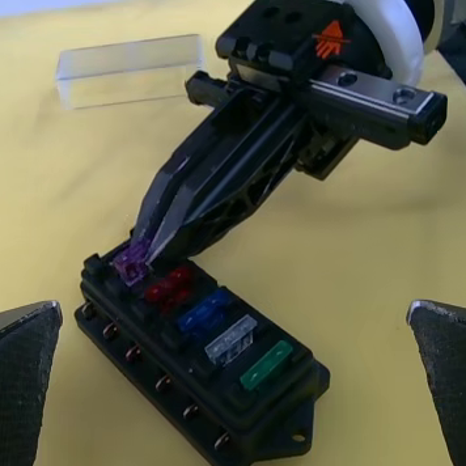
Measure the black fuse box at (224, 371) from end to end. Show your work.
True size ~ 10.0 cm
Endpoints: (107, 254), (305, 452)
Size in pixels = sqrt((305 - 107)**2 + (452 - 254)**2) = 280 px
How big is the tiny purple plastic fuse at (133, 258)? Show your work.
True size ~ 1.2 cm
Endpoints: (127, 249), (145, 276)
Size in pixels = sqrt((145 - 127)**2 + (276 - 249)**2) = 32 px
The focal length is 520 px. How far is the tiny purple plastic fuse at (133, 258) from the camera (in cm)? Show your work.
Distance from the camera = focal length * true size / size in pixels = 520 * 1.2 / 32 = 19.5 cm
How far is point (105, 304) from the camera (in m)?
0.190
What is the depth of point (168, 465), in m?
0.173
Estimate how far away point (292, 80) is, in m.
0.165
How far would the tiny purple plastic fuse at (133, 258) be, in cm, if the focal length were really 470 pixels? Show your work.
Distance from the camera = focal length * true size / size in pixels = 470 * 1.2 / 32 = 17.6 cm
